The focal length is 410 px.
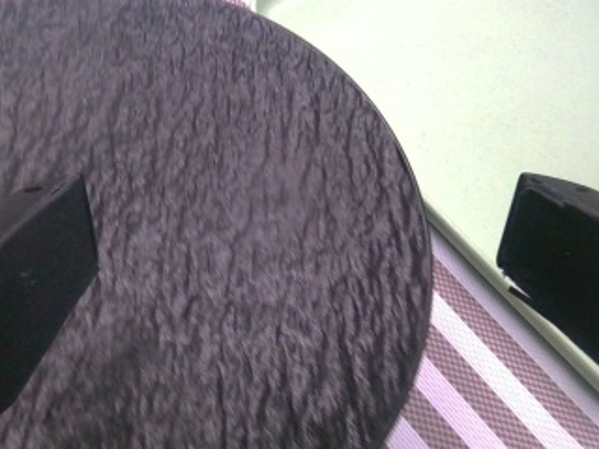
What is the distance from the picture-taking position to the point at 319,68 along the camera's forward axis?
172mm

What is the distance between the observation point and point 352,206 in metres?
0.153

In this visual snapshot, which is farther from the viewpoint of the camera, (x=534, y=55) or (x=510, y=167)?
(x=534, y=55)

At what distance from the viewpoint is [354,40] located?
0.683 feet

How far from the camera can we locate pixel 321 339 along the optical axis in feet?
0.433

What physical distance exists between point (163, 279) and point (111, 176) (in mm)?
44

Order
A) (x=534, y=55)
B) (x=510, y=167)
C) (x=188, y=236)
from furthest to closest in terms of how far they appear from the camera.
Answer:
1. (x=534, y=55)
2. (x=510, y=167)
3. (x=188, y=236)

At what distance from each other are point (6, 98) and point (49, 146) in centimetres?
2.5

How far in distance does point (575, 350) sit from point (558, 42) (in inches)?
6.91

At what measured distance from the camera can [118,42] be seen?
0.527ft

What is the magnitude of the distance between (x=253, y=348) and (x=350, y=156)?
0.082 m

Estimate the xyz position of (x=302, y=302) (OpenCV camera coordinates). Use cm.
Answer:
(0.1, 2.6, 13.7)

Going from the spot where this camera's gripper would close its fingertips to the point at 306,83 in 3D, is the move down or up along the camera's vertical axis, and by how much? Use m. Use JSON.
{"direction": "up", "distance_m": 0.054}

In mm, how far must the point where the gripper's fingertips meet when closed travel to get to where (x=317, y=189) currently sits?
49

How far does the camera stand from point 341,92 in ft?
0.556

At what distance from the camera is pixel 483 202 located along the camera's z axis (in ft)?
0.608

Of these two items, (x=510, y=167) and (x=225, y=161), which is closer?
(x=225, y=161)

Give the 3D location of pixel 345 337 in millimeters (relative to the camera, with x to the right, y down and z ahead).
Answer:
(15, 37, 133)

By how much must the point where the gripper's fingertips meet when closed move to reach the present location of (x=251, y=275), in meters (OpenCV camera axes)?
(-0.014, 0.022, 0.031)

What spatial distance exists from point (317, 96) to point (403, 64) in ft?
0.220

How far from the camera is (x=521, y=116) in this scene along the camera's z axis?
21.2 cm

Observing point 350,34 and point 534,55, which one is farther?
point 534,55

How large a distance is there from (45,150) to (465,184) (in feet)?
0.567

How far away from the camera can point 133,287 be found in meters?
0.130

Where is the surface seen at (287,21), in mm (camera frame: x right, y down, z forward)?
(-6, -101, 201)

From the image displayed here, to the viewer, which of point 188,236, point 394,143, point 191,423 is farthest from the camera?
point 394,143

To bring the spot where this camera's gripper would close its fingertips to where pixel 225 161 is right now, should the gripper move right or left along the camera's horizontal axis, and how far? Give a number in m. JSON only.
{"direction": "left", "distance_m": 0.026}
